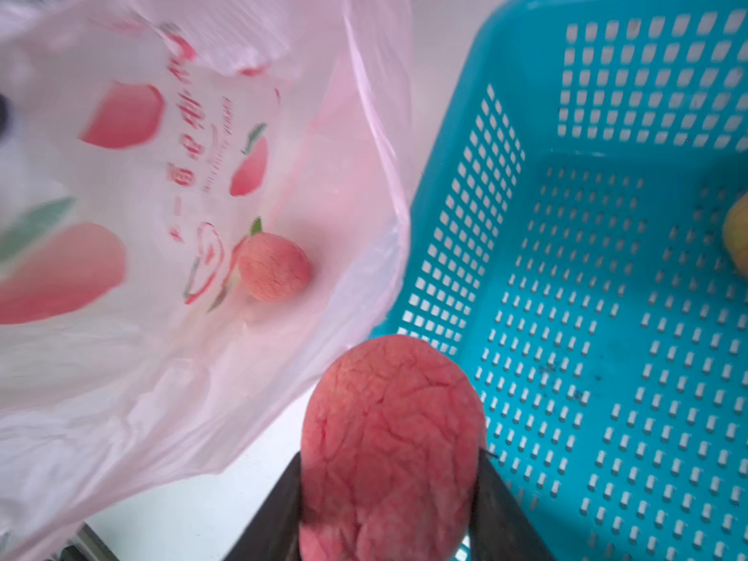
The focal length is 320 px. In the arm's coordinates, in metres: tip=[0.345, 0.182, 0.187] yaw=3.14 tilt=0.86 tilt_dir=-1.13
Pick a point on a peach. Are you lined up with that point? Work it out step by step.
Peach: at (395, 427)
Spot straight below the gripper: (492, 422)
Gap right in the picture ≈ 0.012 m (measured in the arm's xy plane; from this camera angle, the point appears left of the landing spot)
Gap up in the picture ≈ 0.013 m
Picture right, in the arm's axes = (cos(yaw), sin(yaw)) = (cos(3.14), sin(3.14)) = (-1.000, 0.002)
Picture up, in the arm's axes = (-sin(yaw), cos(yaw)) = (-0.002, -1.000)
Move = gap right × picture right + gap up × picture up = 0.012 × (-1.000, 0.002) + 0.013 × (-0.002, -1.000) = (-0.012, -0.013) m
Goal = tip + move = (0.345, 0.182) + (-0.012, -0.013) = (0.333, 0.169) m
Length of the move = √((-0.012)² + (-0.013)²) = 0.018 m
Lined up (within 0.02 m)? 0.018 < 0.02, so yes
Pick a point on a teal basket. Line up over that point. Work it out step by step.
Teal basket: at (661, 389)
Spot straight below the gripper: (492, 422)
Gap right in the picture ≈ 0.106 m
Gap up in the picture ≈ 0.022 m
Picture right, in the arm's axes = (cos(yaw), sin(yaw)) = (cos(3.14), sin(3.14)) = (-1.000, 0.002)
Picture up, in the arm's axes = (-sin(yaw), cos(yaw)) = (-0.002, -1.000)
Move = gap right × picture right + gap up × picture up = 0.106 × (-1.000, 0.002) + 0.022 × (-0.002, -1.000) = (-0.106, -0.022) m
Goal = tip + move = (0.345, 0.182) + (-0.106, -0.022) = (0.239, 0.160) m
Length of the move = √((-0.106)² + (-0.022)²) = 0.108 m
Already lined up (within 0.02 m)? 0.108 ≥ 0.02, so no
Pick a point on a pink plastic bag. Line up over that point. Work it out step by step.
Pink plastic bag: at (196, 117)
Spot straight below the gripper: (492, 422)
Gap right in the picture ≈ -0.137 m
Gap up in the picture ≈ 0.174 m
Picture right, in the arm's axes = (cos(yaw), sin(yaw)) = (cos(3.14), sin(3.14)) = (-1.000, 0.002)
Picture up, in the arm's axes = (-sin(yaw), cos(yaw)) = (-0.002, -1.000)
Move = gap right × picture right + gap up × picture up = -0.137 × (-1.000, 0.002) + 0.174 × (-0.002, -1.000) = (0.137, -0.174) m
Goal = tip + move = (0.345, 0.182) + (0.137, -0.174) = (0.482, 0.008) m
Length of the move = √(0.137² + (-0.174)²) = 0.221 m
Already lined up (within 0.02 m)? 0.221 ≥ 0.02, so no
